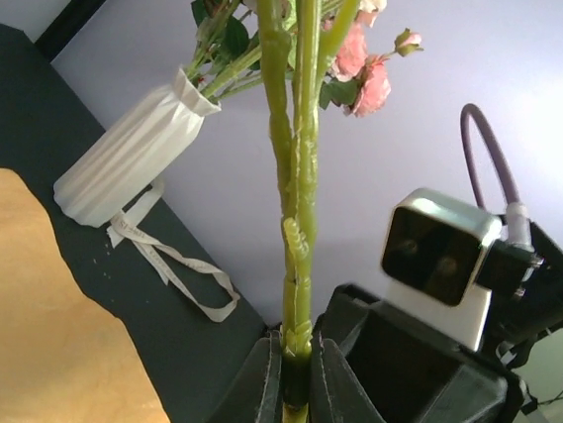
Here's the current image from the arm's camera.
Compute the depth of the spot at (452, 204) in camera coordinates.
0.169 metres
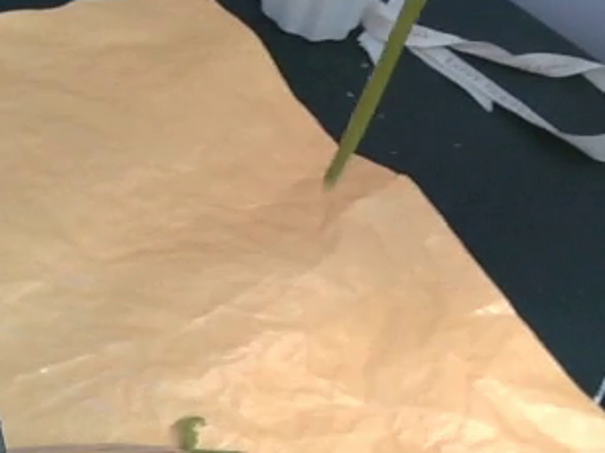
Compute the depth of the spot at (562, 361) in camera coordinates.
0.455 metres
